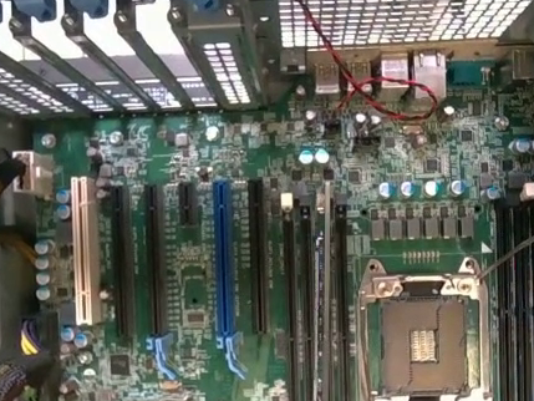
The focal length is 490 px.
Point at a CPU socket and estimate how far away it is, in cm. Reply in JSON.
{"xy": [423, 345], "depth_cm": 28.9}
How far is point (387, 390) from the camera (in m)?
0.290
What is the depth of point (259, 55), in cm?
23.5
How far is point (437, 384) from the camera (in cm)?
28.9
